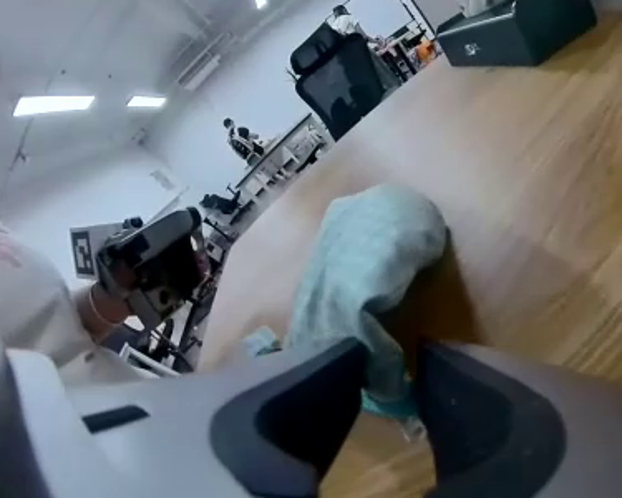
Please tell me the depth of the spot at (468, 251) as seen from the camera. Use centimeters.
13.4 centimeters from the camera.
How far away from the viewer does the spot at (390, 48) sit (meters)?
It's 2.688 meters away.
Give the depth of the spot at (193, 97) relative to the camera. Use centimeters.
It's roughly 466.6 centimeters from the lens.
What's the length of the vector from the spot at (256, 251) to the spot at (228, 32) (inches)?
218.7 inches or so.
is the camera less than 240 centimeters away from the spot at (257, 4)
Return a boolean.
false
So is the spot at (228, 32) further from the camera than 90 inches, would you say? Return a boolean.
true
